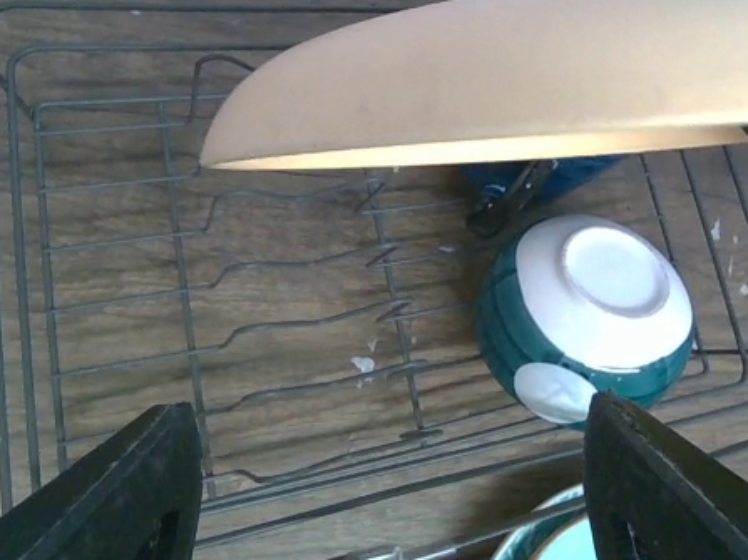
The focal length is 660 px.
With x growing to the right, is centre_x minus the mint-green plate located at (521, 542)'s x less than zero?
yes
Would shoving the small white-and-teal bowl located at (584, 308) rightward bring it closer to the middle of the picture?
no
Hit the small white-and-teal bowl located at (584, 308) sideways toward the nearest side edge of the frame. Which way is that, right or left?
right
